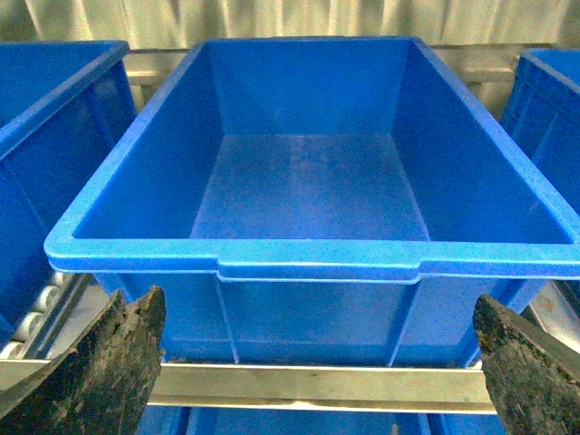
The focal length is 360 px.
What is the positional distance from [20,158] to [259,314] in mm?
301

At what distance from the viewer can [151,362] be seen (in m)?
0.09

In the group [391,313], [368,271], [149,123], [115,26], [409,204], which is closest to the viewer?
[368,271]

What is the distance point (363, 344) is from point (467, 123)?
0.25m

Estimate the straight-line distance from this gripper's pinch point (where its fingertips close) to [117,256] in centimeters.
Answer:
15.9

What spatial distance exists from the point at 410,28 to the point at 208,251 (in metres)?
1.08

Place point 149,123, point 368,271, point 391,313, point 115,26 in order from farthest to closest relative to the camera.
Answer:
point 115,26, point 149,123, point 391,313, point 368,271

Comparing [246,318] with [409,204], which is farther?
[409,204]

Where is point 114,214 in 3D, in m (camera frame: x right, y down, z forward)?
(-0.137, -0.006, 0.283)

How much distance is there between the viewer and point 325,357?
0.32 m

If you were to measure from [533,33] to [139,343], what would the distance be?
4.334 ft

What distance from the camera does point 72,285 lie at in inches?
16.51

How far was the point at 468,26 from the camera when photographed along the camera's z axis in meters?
1.02

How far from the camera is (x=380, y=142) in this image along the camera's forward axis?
0.65m

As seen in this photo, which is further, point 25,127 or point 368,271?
point 25,127

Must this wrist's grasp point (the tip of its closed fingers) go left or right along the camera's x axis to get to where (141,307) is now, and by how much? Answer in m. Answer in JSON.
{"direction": "left", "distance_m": 0.045}

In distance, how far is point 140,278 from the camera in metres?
0.25

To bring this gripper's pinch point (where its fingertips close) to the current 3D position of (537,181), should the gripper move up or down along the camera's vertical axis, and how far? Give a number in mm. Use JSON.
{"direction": "up", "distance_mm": 52}

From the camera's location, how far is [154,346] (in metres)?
0.09

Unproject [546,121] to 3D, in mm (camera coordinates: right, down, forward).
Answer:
(329, -129, 458)

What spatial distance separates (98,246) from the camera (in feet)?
0.73

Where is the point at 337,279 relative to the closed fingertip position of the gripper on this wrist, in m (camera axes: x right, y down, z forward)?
(0.020, 0.011, 0.110)

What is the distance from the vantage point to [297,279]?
21.1cm

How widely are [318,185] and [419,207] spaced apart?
0.15m

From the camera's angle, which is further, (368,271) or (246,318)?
(246,318)

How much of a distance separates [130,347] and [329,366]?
25.3 cm

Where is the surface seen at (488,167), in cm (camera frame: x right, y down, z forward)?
(17.8, -4.9, 32.1)
